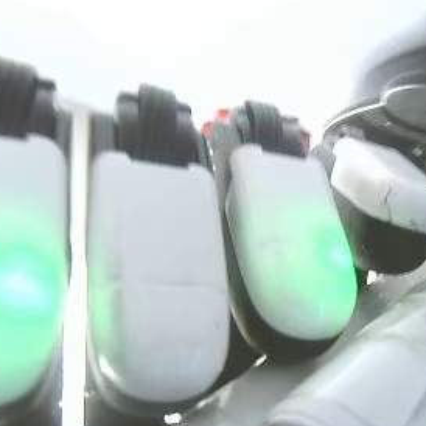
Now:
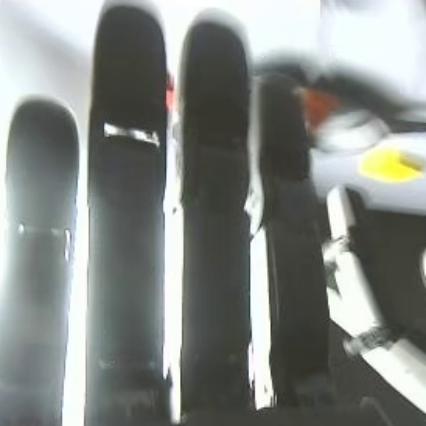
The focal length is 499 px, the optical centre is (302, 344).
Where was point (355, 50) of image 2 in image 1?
out of view
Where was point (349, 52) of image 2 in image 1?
out of view
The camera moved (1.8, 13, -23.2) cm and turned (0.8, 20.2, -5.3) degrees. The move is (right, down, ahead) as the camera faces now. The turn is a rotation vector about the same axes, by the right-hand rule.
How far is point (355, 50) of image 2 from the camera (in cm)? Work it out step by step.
Match in image 1: out of view, so can't triangulate
Depth: about 34.8 cm
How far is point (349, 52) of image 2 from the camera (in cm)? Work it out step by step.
Match in image 1: out of view, so can't triangulate
Depth: about 35.3 cm
